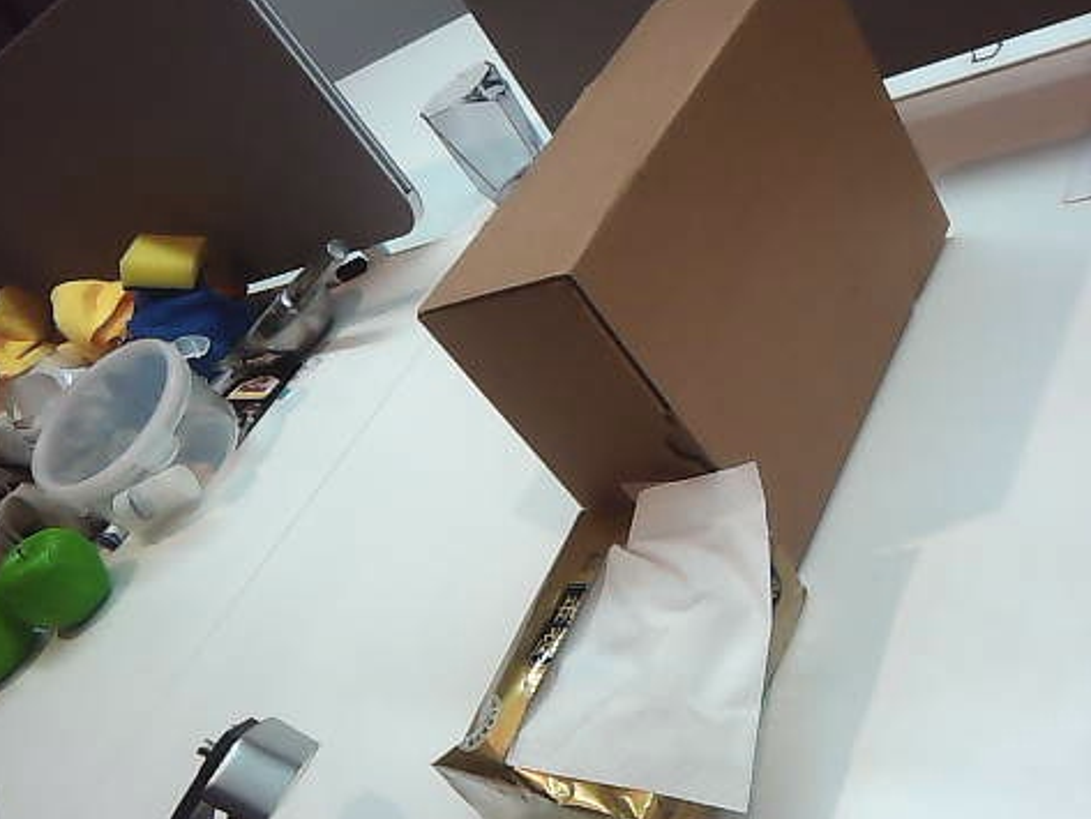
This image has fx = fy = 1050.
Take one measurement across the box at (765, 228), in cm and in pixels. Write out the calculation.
True size ≈ 24.4 cm
Edge pixels: (567, 487), (879, 80)
Size in pixels = sqrt((879 - 567)^2 + (487 - 80)^2) = 513 px
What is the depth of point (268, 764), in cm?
33.8
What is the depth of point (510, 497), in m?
0.625
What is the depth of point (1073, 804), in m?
0.322
